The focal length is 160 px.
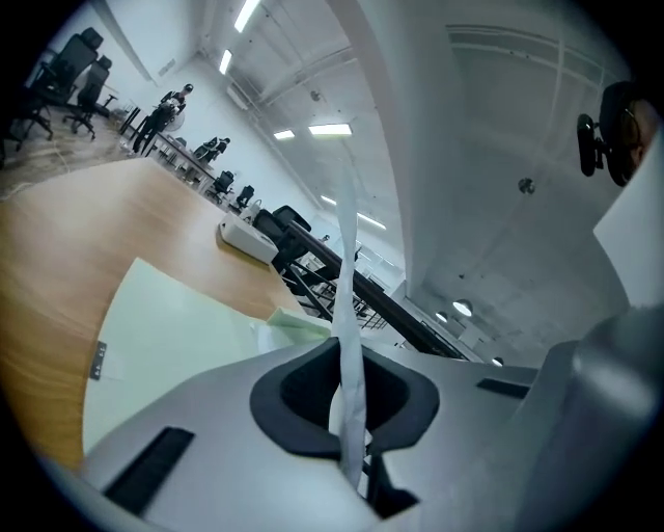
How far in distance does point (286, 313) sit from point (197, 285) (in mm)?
215

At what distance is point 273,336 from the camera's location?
1.089ft

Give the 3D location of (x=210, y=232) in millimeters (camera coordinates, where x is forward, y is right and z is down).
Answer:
(507, -474, -128)

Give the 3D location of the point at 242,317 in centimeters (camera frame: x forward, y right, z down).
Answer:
(30.7, -20.0, 11.4)

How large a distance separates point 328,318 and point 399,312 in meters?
0.364

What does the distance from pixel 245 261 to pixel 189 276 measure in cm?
29.1

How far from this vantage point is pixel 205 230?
0.489 metres

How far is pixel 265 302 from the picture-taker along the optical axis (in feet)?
1.460

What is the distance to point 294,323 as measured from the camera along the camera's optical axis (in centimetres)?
38.9

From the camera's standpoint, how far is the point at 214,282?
0.333 m

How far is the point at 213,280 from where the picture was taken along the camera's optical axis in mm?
335

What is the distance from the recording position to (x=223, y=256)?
45.9 centimetres

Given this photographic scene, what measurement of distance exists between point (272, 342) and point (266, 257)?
466 millimetres

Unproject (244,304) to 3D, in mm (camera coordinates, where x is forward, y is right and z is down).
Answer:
(358, -224, 100)

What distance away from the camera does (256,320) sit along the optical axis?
0.340 metres

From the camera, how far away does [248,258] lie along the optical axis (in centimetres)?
61.2
